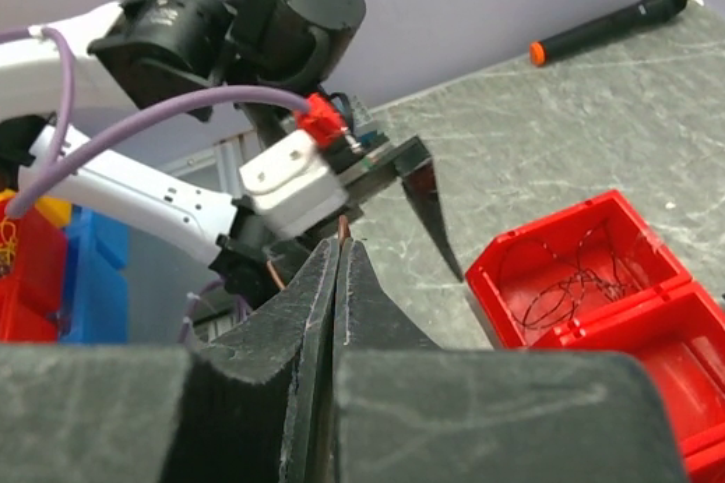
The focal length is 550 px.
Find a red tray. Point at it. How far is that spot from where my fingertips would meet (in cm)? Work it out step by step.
Where the fingertips would meet: at (341, 252), depth ≈ 14.9 cm
Red tray: at (591, 257), depth ≈ 61.6 cm
Forward = object depth − fingertip depth = 61.6 − 14.9 = 46.7 cm
Right of the fingertips ≈ 26.5 cm
Down from the fingertips ≈ 6.4 cm
Total distance = √(forward² + right² + down²) = √(46.7² + 26.5² + 6.4²) = 54.1 cm
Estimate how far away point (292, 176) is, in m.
0.275
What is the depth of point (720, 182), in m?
0.646
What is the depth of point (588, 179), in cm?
68.7
